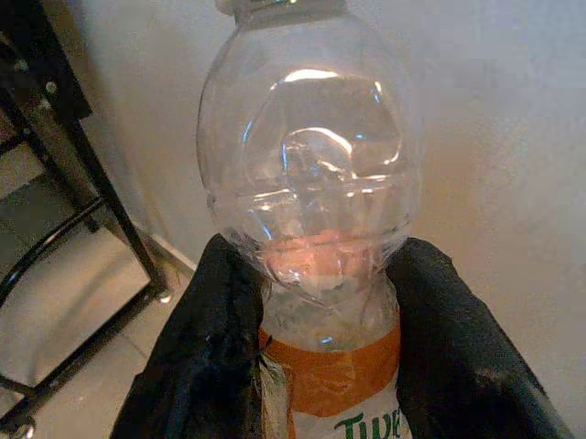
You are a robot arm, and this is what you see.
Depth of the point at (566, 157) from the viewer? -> approximately 6.5 inches
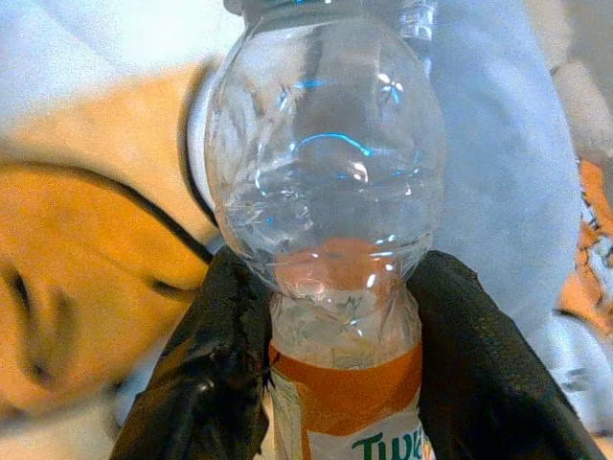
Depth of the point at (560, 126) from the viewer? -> approximately 9.3 inches
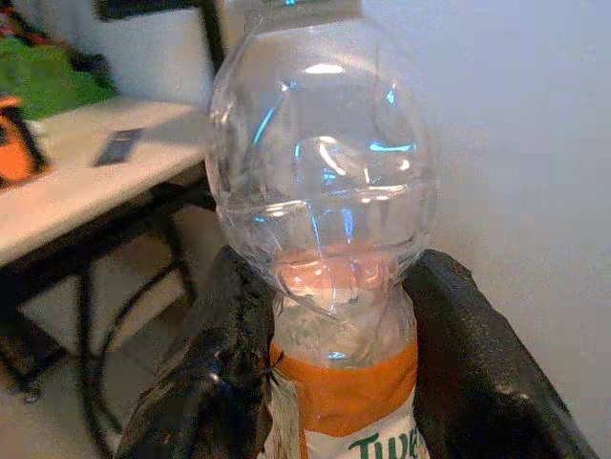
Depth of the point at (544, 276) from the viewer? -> approximately 19.5 inches
